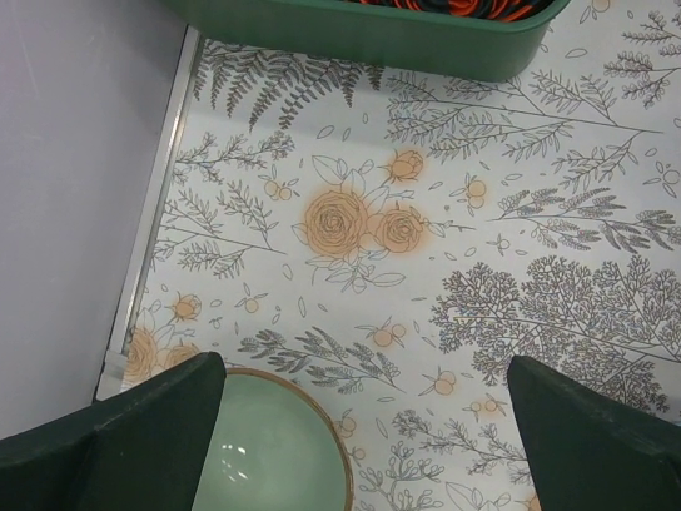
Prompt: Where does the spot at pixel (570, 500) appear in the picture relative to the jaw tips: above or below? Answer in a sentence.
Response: The spot at pixel (570, 500) appears below the jaw tips in the picture.

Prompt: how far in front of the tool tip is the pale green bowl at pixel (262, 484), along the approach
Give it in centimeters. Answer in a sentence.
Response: Depth-wise, along the approach, the pale green bowl at pixel (262, 484) lies in front of the fingers by 2.4 cm.

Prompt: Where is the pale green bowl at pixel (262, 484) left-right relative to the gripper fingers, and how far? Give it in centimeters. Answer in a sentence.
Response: The lateral move that lines the hand up with the pale green bowl at pixel (262, 484) is 6.4 cm left.

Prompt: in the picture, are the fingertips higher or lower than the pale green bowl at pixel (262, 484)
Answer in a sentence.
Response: In the picture, the fingertips appear higher than the pale green bowl at pixel (262, 484).

